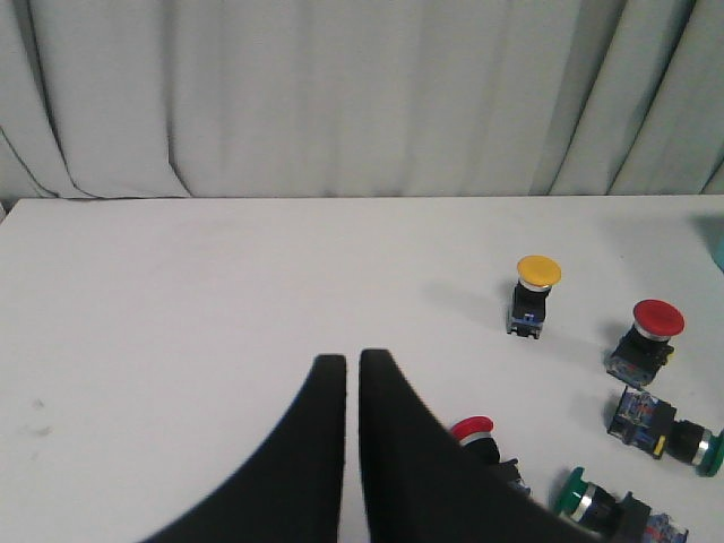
How far away does the point at column 43, row 480 sit from the point where this was shot? In centimetres, please. A rough figure will do.
Answer: about 42 cm
Distance between the point at column 490, row 186 and the point at column 697, row 135 please
In centimetres, please. A rough figure will do.
Answer: about 24 cm
From the camera's point of view, is the point at column 167, row 312 or the point at column 490, row 186 farther away?
Answer: the point at column 490, row 186
The point at column 697, row 135 or the point at column 480, row 44, which one's closer?
Answer: the point at column 480, row 44
